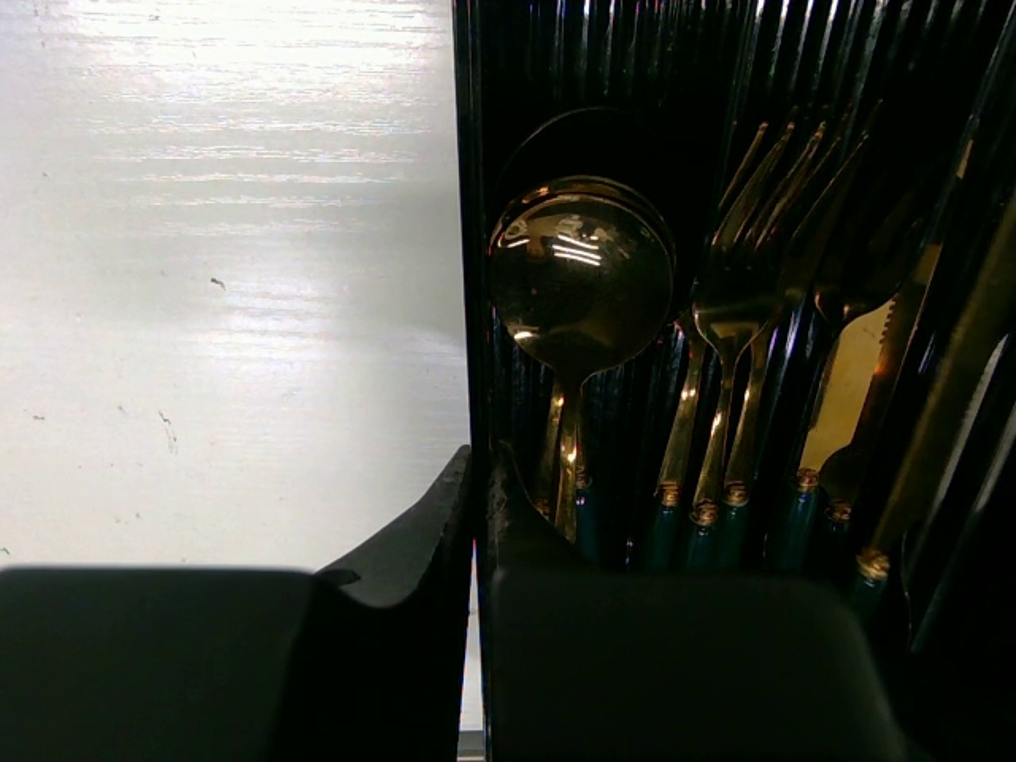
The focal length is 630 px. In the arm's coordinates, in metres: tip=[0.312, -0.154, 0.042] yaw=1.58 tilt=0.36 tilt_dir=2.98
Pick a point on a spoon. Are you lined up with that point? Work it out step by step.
Spoon: at (580, 246)
Going straight down, the gripper lands at: (481, 415)
Gap right in the image ≈ 0.021 m
Gap up in the image ≈ 0.050 m
Image right, in the arm's axes = (cos(yaw), sin(yaw)) = (cos(1.58), sin(1.58)) = (-0.009, 1.000)
Image up, in the arm's axes = (-sin(yaw), cos(yaw)) = (-1.000, -0.009)
Move = gap right × image right + gap up × image up = 0.021 × (-0.009, 1.000) + 0.050 × (-1.000, -0.009) = (-0.050, 0.021) m
New position = tip + move = (0.312, -0.154) + (-0.050, 0.021) = (0.262, -0.133) m
Length of the move = √((-0.050)² + 0.021²) = 0.054 m
Lined up (within 0.02 m)? 0.054 ≥ 0.02, so no
